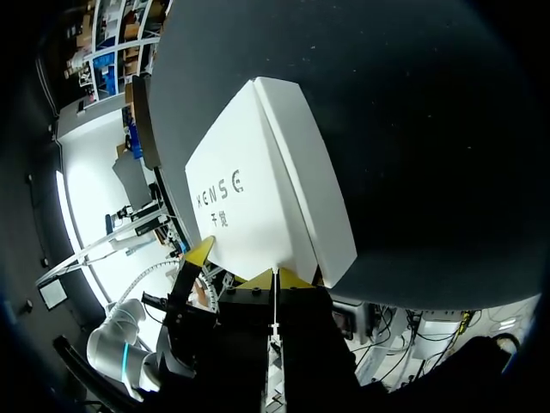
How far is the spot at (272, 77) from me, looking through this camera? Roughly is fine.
12 centimetres
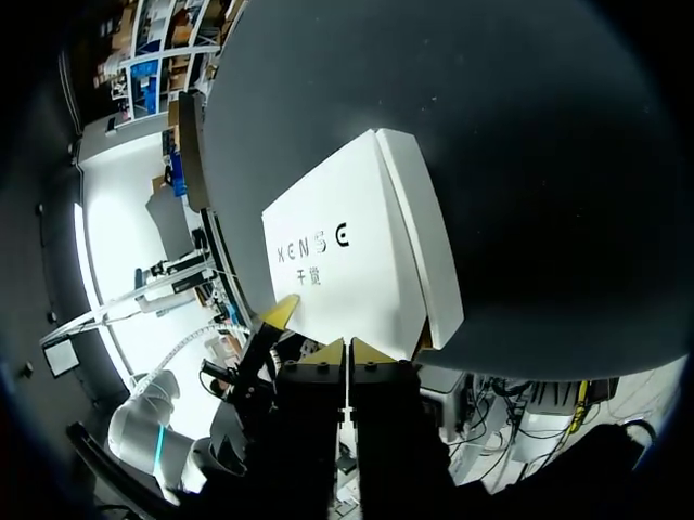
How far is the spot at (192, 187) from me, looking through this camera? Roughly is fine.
133 centimetres
